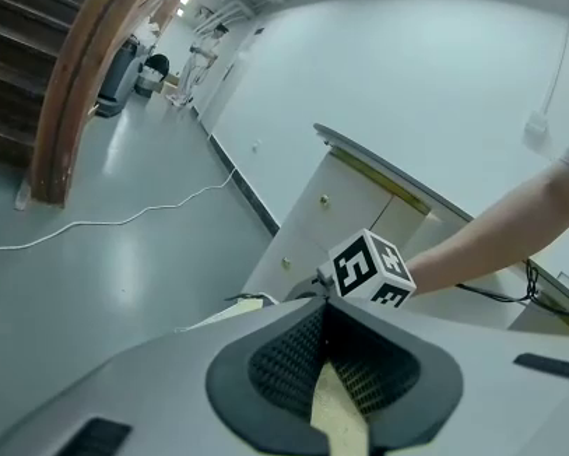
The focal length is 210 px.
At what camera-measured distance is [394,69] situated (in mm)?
938

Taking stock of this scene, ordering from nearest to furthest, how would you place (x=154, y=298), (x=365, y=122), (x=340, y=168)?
(x=340, y=168), (x=154, y=298), (x=365, y=122)

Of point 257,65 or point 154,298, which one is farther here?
point 257,65

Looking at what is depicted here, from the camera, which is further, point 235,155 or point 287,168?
point 235,155

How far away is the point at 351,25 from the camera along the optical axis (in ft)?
3.983

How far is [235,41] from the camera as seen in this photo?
3.127 meters

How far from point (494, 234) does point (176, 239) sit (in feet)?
3.660

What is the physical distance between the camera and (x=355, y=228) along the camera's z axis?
0.532 meters

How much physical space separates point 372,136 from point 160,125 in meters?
2.267

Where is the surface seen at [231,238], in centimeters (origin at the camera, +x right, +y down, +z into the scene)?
(-30.8, 6.3, 124.7)

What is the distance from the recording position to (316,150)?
1320mm

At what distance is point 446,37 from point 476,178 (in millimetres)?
920

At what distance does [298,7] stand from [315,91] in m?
1.802

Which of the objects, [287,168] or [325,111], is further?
[287,168]

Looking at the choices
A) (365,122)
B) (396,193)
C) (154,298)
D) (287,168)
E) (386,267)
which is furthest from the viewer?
(287,168)

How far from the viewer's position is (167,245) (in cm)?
93.0

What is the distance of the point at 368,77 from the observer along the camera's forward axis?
1.071m

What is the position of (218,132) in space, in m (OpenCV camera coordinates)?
(-0.881, -1.204, 2.555)

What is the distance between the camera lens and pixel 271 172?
162.2cm

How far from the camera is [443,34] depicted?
702mm

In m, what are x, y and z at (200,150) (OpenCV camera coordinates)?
(-0.932, -0.813, 2.180)

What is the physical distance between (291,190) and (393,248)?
1237 mm

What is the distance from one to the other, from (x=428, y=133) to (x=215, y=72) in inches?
160.88
